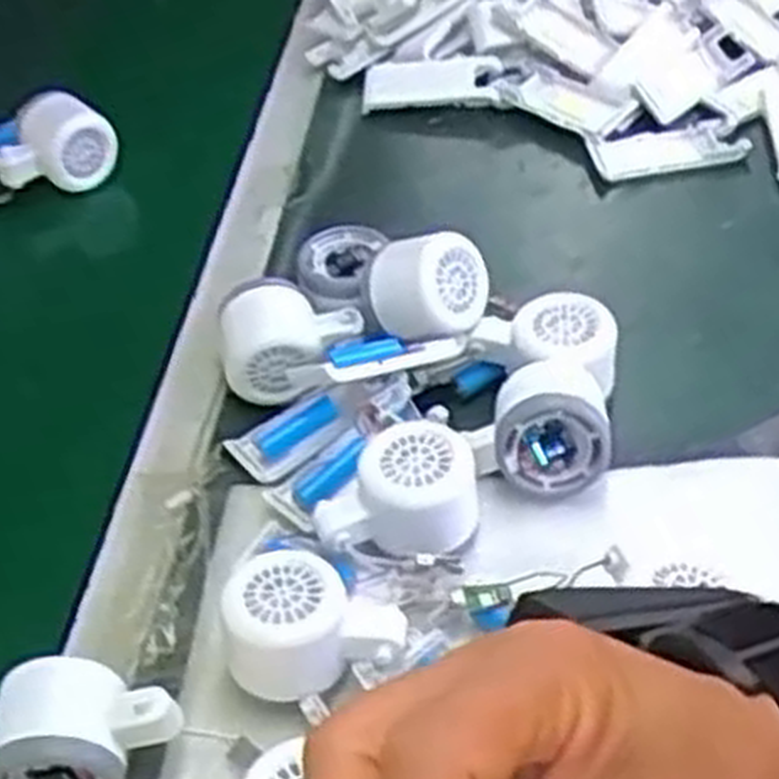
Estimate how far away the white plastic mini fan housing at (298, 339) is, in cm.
71.7
